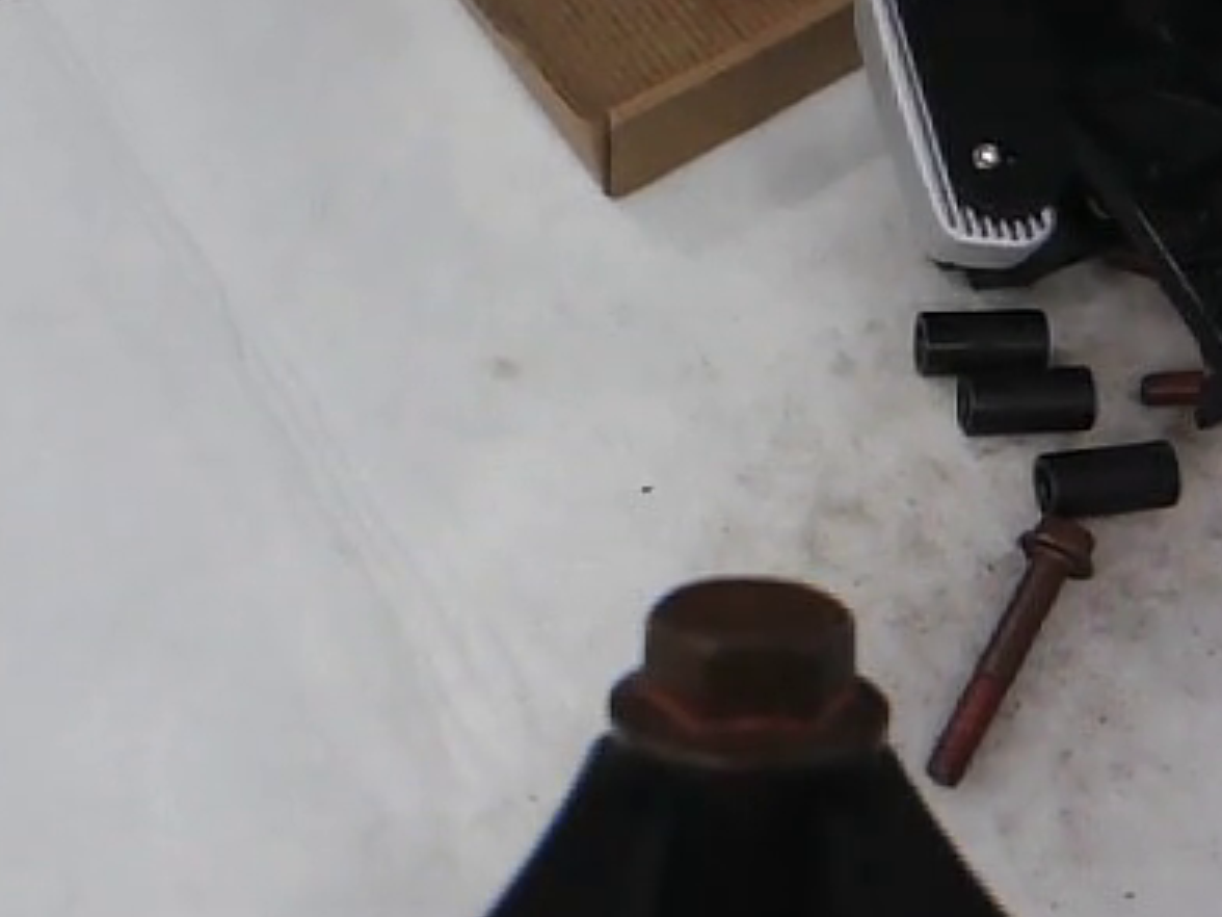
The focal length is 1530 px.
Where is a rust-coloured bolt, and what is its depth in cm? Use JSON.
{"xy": [1061, 547], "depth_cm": 38.8}
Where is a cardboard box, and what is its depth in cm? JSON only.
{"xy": [653, 51], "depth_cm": 46.7}
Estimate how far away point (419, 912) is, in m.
0.363
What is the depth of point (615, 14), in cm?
47.2
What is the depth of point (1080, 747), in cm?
38.3
